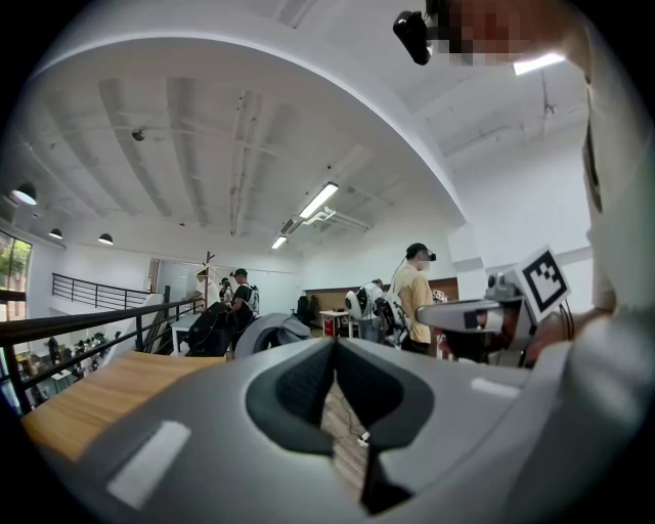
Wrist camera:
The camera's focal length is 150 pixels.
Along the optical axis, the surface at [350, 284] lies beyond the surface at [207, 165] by 1.79 m.
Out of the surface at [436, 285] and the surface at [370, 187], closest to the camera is the surface at [436, 285].
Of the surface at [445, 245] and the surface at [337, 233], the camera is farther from the surface at [337, 233].
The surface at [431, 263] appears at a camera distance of 2.45 m.
